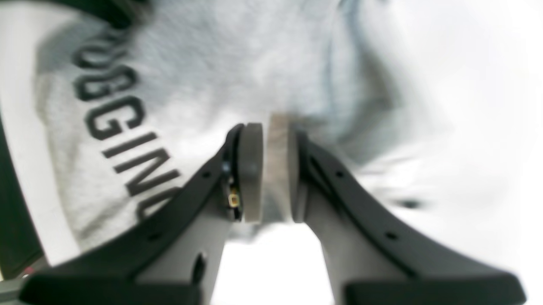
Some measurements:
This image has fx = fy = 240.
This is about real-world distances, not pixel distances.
The direct distance between the spot at pixel 531,208 and the spot at pixel 472,233 works out to 3.9cm.
The distance from the camera to the spot at pixel 498,41 is 15.4cm.
In this image, the depth of the spot at pixel 535,175 is roughly 14.1cm.
